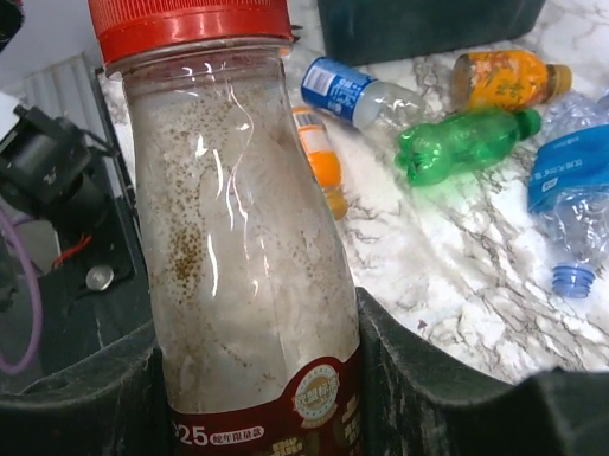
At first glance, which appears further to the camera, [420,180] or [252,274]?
[420,180]

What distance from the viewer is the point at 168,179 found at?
90 millimetres

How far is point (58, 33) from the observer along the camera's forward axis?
0.644m

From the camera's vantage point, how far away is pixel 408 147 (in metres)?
0.451

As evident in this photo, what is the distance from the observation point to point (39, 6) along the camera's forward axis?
23.87 inches

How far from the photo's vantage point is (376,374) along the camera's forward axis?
0.094m

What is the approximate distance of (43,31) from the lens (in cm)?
63.5

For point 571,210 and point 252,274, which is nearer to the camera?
point 252,274

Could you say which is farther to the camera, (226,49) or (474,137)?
(474,137)

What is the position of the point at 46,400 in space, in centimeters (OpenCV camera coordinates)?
(-3.6, 2.4, 6.3)

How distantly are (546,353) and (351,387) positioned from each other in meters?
0.364

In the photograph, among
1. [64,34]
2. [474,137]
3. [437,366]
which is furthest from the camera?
[64,34]

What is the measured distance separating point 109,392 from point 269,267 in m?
0.035

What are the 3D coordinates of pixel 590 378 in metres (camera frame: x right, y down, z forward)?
(0.021, 0.011, 0.034)

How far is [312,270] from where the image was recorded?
9.4 centimetres

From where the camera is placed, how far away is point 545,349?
398mm

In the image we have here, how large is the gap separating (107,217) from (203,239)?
1.572 ft

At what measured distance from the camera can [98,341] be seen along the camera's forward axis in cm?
45.5

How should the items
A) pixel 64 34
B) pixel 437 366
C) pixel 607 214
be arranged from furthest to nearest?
pixel 64 34
pixel 607 214
pixel 437 366

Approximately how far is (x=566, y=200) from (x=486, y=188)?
0.083 m

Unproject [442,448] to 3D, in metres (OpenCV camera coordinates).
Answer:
(0.016, 0.025, 0.052)

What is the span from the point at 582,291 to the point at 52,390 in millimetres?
428

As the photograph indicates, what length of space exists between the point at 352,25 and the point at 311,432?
1.691ft
